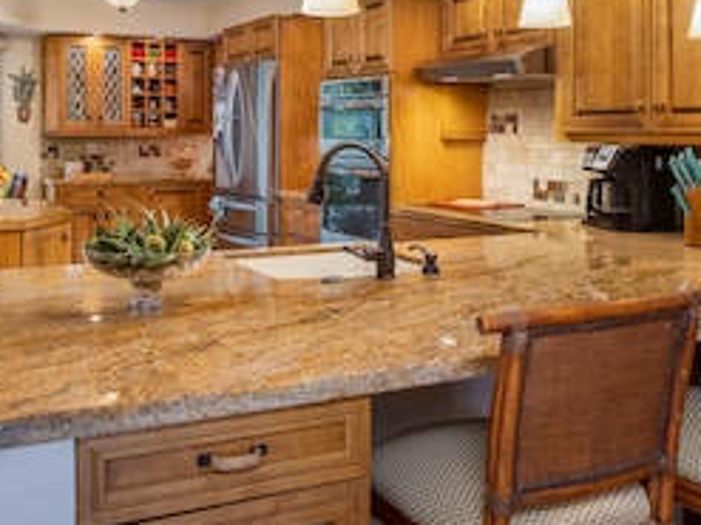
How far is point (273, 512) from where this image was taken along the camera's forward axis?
1.36 meters

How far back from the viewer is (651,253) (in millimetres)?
2894

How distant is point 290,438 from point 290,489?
82 mm

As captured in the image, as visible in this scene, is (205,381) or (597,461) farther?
(597,461)

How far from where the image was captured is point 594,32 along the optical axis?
11.3 ft

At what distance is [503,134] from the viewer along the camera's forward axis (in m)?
4.40

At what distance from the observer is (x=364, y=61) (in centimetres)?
437

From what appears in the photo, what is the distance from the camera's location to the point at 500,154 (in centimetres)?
443

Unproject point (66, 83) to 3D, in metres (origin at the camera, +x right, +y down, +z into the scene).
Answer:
(-2.12, -1.33, 5.67)

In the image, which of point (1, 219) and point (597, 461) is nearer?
point (597, 461)

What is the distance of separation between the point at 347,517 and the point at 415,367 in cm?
27

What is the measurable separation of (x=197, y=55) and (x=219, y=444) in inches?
213

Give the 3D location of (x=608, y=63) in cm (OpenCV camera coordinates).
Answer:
(103, -82, 338)

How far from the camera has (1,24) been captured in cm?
522

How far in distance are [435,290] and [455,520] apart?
0.65 meters

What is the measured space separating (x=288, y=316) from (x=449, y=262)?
0.91 metres

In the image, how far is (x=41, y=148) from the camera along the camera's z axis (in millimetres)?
5944

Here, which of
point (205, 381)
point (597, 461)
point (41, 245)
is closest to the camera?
point (205, 381)

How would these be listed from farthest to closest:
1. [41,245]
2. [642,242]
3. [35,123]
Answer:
1. [35,123]
2. [41,245]
3. [642,242]

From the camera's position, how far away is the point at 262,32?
5.11 m

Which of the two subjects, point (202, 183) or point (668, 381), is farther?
point (202, 183)

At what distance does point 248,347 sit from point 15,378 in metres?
0.42

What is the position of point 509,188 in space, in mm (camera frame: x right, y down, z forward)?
(806, -411, 4405)
